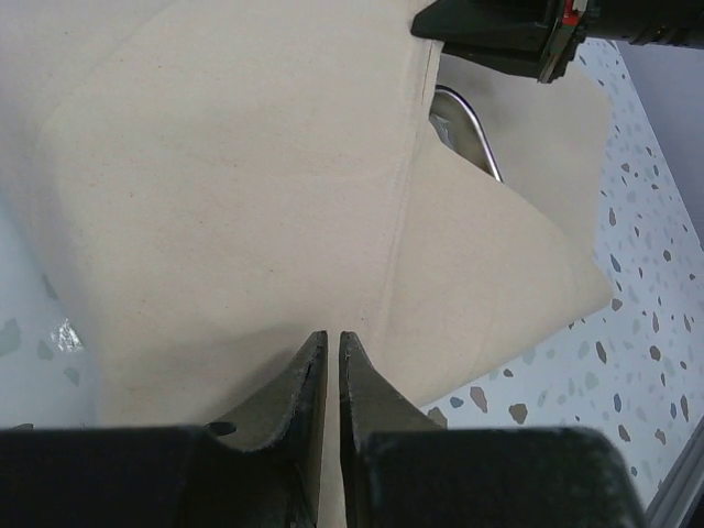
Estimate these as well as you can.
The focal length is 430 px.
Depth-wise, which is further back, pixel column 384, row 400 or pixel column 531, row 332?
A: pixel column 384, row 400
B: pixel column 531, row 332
B
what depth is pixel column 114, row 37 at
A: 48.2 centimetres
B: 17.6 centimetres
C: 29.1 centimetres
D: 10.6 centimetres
B
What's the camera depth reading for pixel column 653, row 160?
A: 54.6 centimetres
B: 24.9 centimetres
A
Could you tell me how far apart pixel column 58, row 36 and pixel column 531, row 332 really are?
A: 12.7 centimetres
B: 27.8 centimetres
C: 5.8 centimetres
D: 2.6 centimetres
B
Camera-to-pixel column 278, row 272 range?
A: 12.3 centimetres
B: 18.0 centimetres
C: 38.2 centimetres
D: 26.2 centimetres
B
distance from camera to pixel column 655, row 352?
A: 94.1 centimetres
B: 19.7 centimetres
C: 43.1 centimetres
C
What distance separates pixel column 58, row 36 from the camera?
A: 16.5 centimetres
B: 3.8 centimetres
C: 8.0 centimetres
A
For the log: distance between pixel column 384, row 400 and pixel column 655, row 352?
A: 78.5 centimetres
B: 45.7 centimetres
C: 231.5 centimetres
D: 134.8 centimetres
B
